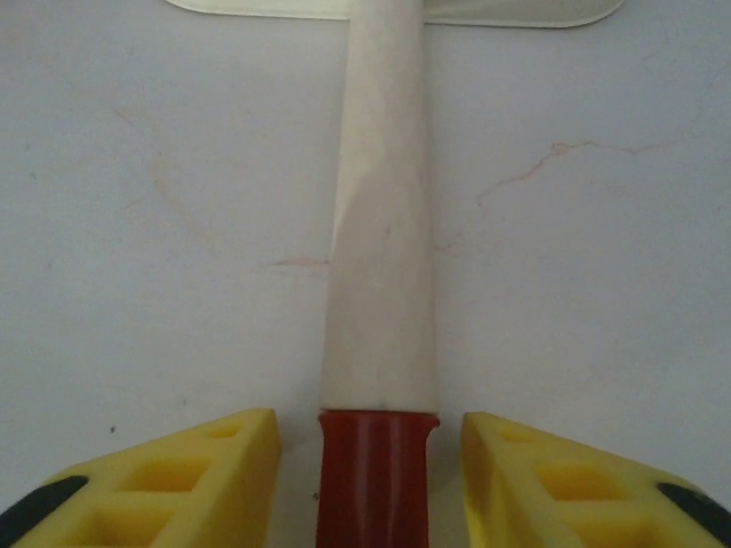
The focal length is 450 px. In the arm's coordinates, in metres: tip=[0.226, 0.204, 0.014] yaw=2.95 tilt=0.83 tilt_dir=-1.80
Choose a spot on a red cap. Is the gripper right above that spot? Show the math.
Red cap: pixel (377, 481)
Where the gripper would land: (369, 434)
Offset right in the picture: about 0.002 m
Offset up in the picture: about -0.008 m
Picture right, in the arm's axes = (cos(yaw), sin(yaw)) = (cos(2.95), sin(2.95)) = (-0.982, 0.190)
Picture up, in the arm's axes = (-sin(yaw), cos(yaw)) = (-0.190, -0.982)
Move = offset right * picture right + offset up * picture up = 0.002 * (-0.982, 0.190) + (-0.008) * (-0.190, -0.982) = (0.000, 0.008) m
Target = tip + move = (0.226, 0.204) + (0.000, 0.008) = (0.226, 0.212) m
Length of the move = sqrt(0.000^2 + 0.008^2) = 0.008 m
Lined up (within 0.02 m)? 0.008 < 0.02, so yes
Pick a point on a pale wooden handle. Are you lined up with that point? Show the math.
Pale wooden handle: pixel (383, 228)
Where the gripper would land: (369, 434)
Offset right in the picture: about 0.003 m
Offset up in the picture: about 0.043 m
Picture right, in the arm's axes = (cos(yaw), sin(yaw)) = (cos(2.95), sin(2.95)) = (-0.982, 0.190)
Picture up, in the arm's axes = (-sin(yaw), cos(yaw)) = (-0.190, -0.982)
Move = offset right * picture right + offset up * picture up = 0.003 * (-0.982, 0.190) + 0.043 * (-0.190, -0.982) = (-0.011, -0.042) m
Target = tip + move = (0.226, 0.204) + (-0.011, -0.042) = (0.215, 0.162) m
Length of the move = sqrt((-0.011)^2 + (-0.042)^2) = 0.043 m
Lined up (within 0.02 m)? 0.043 >= 0.02, so no
